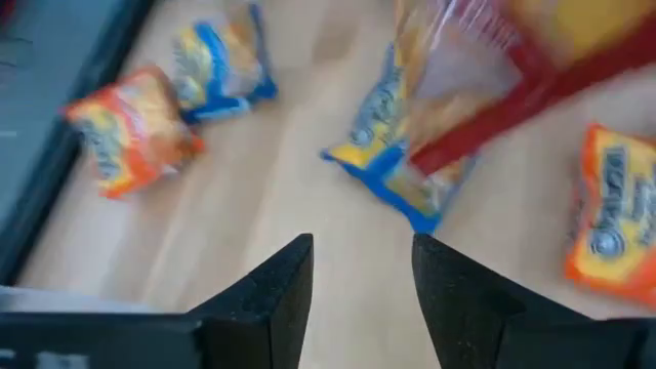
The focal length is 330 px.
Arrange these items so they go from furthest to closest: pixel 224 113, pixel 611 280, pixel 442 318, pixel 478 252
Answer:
1. pixel 224 113
2. pixel 478 252
3. pixel 611 280
4. pixel 442 318

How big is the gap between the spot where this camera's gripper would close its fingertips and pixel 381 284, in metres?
0.191

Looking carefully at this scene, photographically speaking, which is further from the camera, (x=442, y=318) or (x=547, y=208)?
(x=547, y=208)

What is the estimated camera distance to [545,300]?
0.209 ft

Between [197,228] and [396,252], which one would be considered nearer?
[396,252]

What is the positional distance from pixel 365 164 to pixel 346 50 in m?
0.163

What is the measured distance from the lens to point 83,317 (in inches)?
1.40

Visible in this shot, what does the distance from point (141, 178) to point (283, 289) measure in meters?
0.329

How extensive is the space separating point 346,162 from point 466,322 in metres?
0.226

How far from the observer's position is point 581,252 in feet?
0.791

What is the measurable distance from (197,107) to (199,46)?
7.7cm

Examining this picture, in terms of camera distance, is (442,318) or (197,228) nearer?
(442,318)

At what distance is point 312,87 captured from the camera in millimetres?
368

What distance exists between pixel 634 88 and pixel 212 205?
0.421 m

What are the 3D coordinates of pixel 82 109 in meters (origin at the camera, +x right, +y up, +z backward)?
(-0.281, 0.089, -0.371)

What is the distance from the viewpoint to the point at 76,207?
36.7 centimetres

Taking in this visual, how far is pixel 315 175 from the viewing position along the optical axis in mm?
331

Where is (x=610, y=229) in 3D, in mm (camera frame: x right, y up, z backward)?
(202, -30, -237)

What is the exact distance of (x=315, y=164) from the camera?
1.100ft

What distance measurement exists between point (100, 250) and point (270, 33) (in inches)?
12.22

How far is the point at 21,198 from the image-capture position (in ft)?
1.227

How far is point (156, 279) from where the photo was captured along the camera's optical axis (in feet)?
1.056

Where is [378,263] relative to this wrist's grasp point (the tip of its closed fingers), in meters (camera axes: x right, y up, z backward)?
(0.032, -0.048, -0.183)

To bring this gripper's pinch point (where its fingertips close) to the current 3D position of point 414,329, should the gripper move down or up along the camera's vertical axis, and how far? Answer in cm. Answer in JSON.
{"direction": "down", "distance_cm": 9.7}

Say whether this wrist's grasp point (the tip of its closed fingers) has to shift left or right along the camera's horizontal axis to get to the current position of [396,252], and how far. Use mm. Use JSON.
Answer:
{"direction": "right", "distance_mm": 47}

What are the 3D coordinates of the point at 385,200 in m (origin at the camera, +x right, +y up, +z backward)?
(0.050, -0.011, -0.303)

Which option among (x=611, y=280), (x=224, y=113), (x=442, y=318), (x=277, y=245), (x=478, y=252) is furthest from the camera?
(x=224, y=113)
